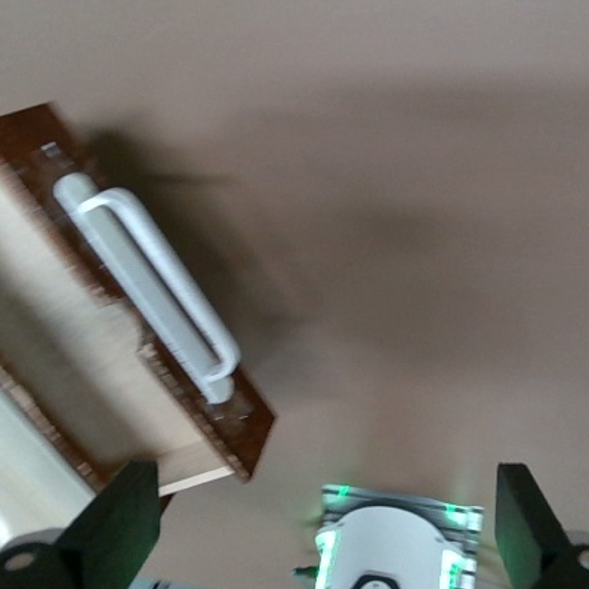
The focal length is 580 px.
In this image, is the long white bar handle less than 40cm from the tips of the fingers? (Y/N)
Y
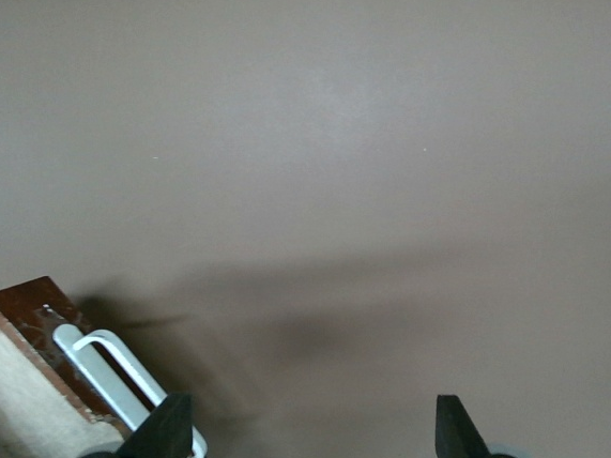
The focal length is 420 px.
In this image, is the handle near (108, 370) less than 18cm from the tips of the fingers? (Y/N)
N
